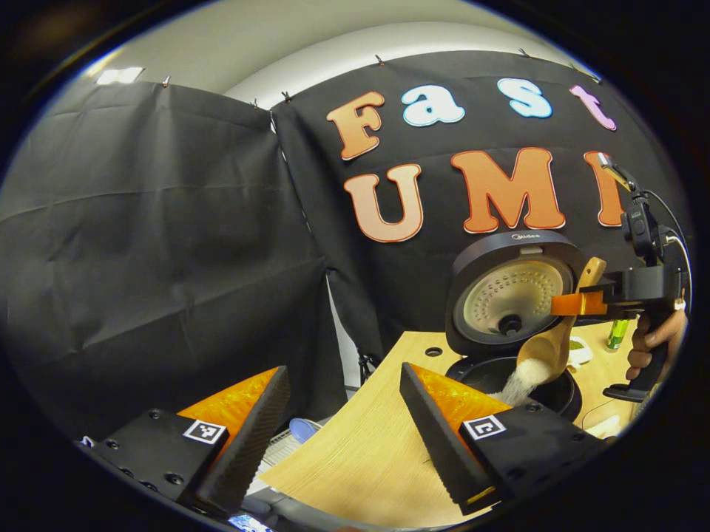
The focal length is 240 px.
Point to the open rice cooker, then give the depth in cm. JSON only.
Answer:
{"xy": [515, 295], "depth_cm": 29.9}

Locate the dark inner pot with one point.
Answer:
(559, 395)

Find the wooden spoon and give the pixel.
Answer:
[555, 341]

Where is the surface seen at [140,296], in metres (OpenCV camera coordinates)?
(-0.513, 0.082, 0.389)

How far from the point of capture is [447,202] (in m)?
0.732

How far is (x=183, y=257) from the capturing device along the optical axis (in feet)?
1.722

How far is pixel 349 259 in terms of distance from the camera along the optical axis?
105.1 cm

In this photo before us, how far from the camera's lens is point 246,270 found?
72.4 centimetres

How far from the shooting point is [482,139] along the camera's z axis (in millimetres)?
598

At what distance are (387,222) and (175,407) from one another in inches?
39.17

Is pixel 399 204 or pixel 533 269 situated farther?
pixel 399 204

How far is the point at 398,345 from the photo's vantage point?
0.803 meters

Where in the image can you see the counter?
(352,451)

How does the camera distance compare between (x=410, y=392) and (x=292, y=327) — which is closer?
(x=410, y=392)

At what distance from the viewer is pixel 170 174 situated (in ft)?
1.640

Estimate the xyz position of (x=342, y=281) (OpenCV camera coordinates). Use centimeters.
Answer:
(-5.6, 8.4, 109.0)

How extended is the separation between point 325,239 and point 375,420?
2.745 feet

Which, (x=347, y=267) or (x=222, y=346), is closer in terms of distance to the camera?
(x=222, y=346)

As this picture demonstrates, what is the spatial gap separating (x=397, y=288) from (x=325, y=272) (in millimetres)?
351

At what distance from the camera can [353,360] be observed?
1224mm

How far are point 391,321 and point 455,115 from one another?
1.019 meters
